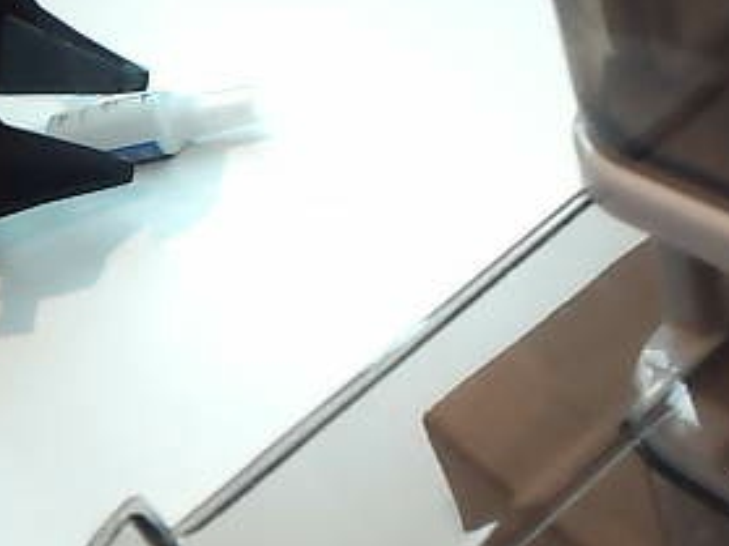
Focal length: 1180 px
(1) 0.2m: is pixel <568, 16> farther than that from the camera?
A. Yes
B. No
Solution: B
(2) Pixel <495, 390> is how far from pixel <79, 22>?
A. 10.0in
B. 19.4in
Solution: B
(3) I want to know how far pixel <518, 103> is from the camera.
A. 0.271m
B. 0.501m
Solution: B
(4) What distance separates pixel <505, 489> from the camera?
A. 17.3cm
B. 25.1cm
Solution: B
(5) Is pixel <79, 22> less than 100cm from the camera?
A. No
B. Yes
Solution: B
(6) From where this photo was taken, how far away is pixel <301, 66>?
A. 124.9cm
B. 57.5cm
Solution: B
